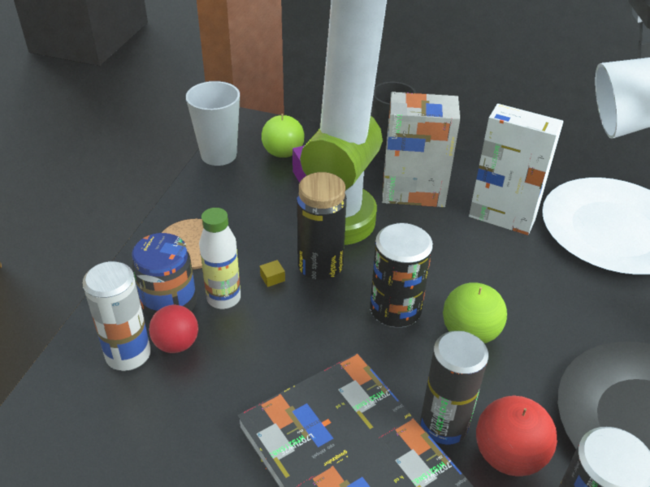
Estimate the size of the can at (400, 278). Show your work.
True size ≈ 13.1 cm
Endpoints: (395, 326), (406, 223)
Apparent size = √((406 − 395)² + (326 − 223)²) = 104 px
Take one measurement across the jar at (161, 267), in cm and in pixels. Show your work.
True size ≈ 8.6 cm
Endpoints: (155, 234), (169, 304)
Apparent size = √((169 − 155)² + (304 − 234)²) = 71 px
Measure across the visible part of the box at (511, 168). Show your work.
True size ≈ 9.0 cm
Endpoints: (480, 159), (546, 178)
Apparent size = √((546 − 480)² + (178 − 159)²) = 69 px
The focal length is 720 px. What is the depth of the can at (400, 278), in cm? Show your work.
Depth = focal length × true size ÷ apparent size = 720 × 13.1 ÷ 104 = 90.7 cm
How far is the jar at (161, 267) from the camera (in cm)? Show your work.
Depth = focal length × true size ÷ apparent size = 720 × 8.6 ÷ 71 = 87.2 cm
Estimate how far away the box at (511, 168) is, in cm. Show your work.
Depth = focal length × true size ÷ apparent size = 720 × 9.0 ÷ 69 = 93.9 cm
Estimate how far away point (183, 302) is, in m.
0.884
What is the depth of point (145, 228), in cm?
102.8
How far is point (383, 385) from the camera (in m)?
0.808
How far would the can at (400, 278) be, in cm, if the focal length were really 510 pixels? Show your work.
Depth = focal length × true size ÷ apparent size = 510 × 13.1 ÷ 104 = 64.2 cm
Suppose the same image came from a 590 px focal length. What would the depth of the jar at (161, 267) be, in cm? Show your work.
Depth = focal length × true size ÷ apparent size = 590 × 8.6 ÷ 71 = 71.5 cm
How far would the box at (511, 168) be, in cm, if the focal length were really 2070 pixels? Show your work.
Depth = focal length × true size ÷ apparent size = 2070 × 9.0 ÷ 69 = 270.0 cm
